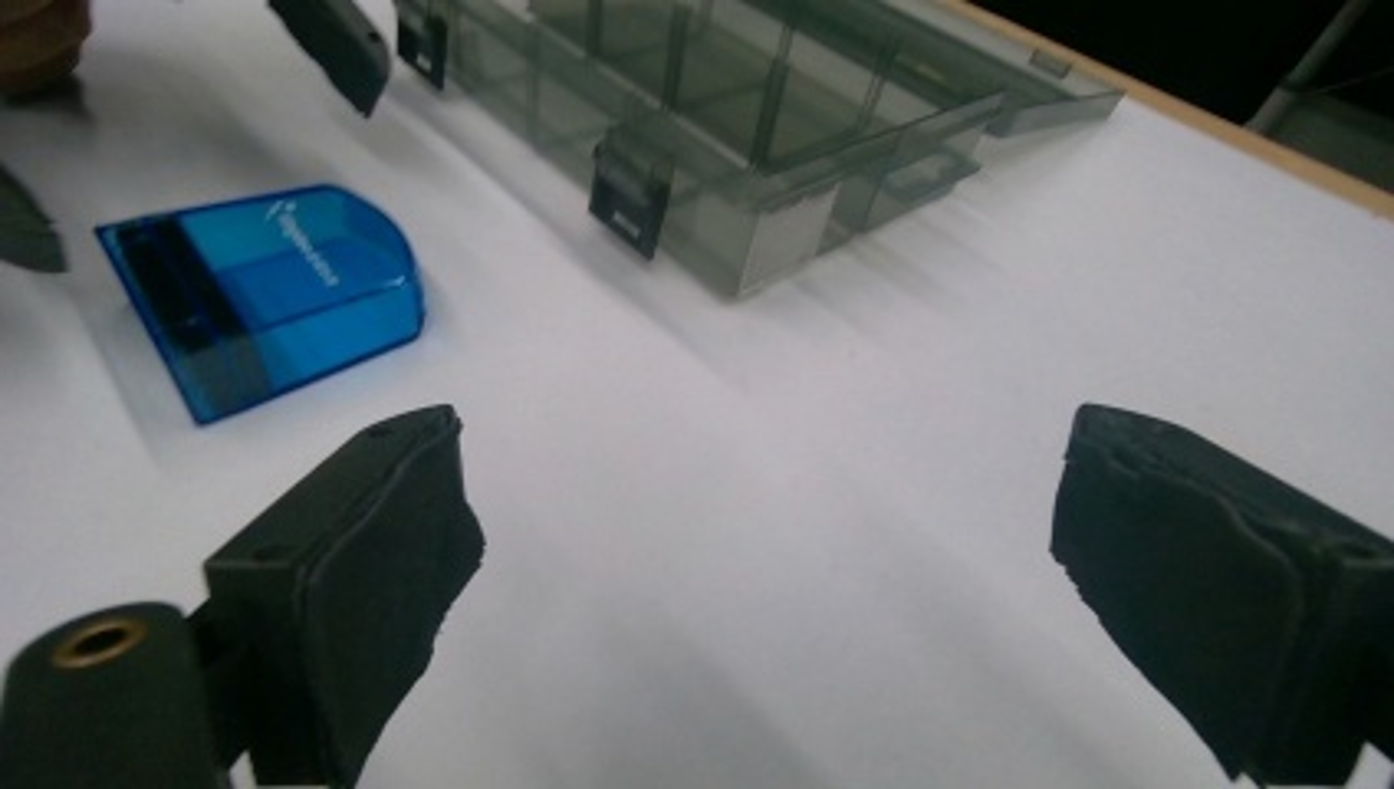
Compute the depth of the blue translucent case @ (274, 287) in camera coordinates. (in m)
about 0.164 metres
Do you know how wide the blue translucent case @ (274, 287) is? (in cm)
about 5.8 centimetres
